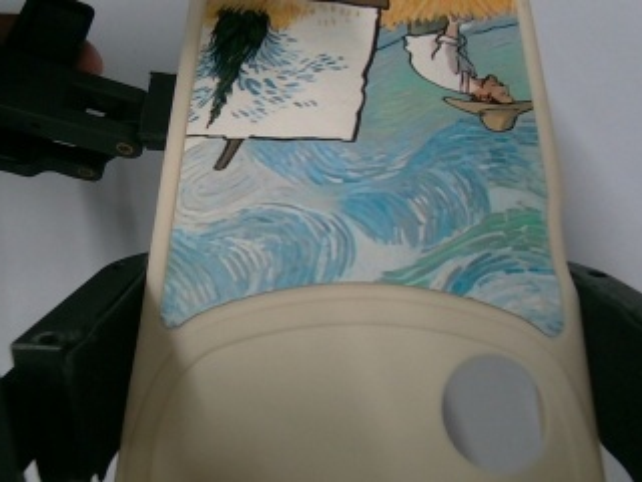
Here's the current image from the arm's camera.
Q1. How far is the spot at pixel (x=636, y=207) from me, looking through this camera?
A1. Depth: 167mm.

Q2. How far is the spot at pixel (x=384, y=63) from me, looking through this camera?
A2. Depth: 81mm.

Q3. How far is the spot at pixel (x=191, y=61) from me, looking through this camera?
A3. Depth: 83mm.

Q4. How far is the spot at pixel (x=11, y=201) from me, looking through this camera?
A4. Depth: 194mm.

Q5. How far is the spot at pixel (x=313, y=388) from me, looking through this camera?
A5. Depth: 65mm.

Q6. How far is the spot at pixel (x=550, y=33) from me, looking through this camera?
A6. Depth: 199mm.

